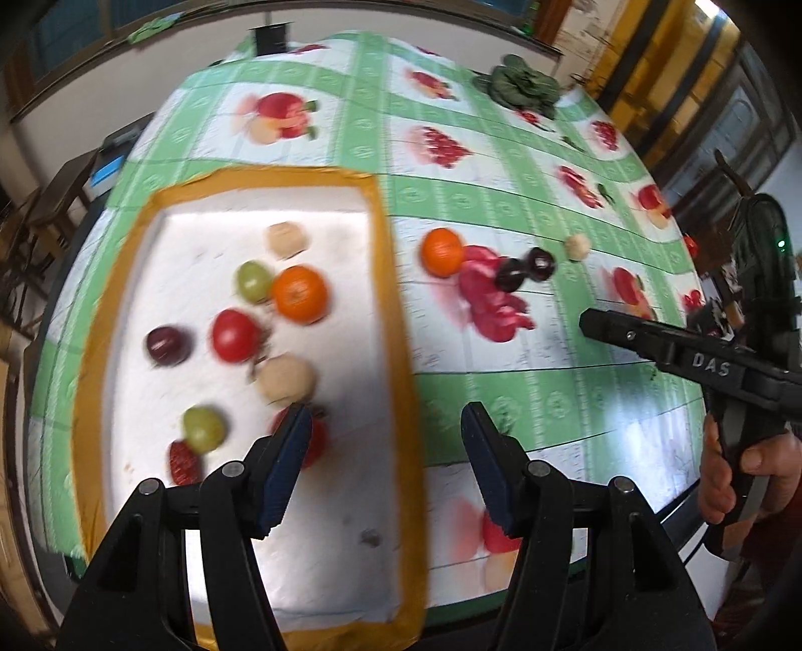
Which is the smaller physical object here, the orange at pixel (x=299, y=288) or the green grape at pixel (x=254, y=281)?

green grape

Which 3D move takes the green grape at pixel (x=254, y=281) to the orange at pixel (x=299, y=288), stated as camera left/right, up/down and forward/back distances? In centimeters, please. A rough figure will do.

right by 3, then down by 1, then back by 1

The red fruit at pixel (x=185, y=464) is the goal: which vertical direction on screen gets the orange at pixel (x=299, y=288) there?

down

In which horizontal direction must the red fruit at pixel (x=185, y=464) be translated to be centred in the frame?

right

